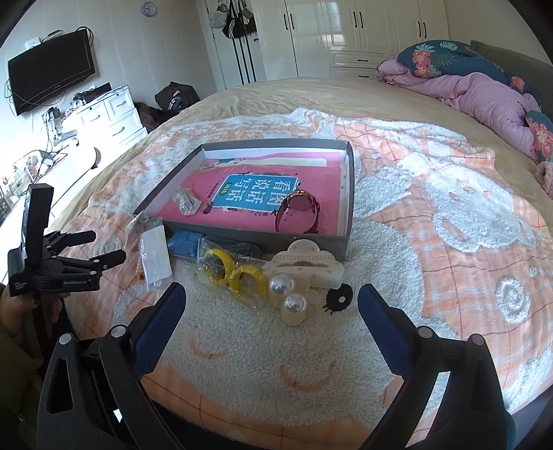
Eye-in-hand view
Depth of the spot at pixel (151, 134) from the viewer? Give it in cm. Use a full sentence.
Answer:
The z-distance from the camera to the spot at pixel (151, 134) is 77.4 centimetres.
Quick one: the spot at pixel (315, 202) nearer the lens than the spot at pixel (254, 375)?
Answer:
nope
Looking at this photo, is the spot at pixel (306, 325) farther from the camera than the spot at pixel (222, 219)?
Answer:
nope
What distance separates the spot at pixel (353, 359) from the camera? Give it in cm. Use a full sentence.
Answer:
The spot at pixel (353, 359) has a depth from the camera of 14.5 centimetres.
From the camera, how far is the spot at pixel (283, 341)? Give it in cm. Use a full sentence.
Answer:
The spot at pixel (283, 341) sits 16.5 centimetres from the camera.
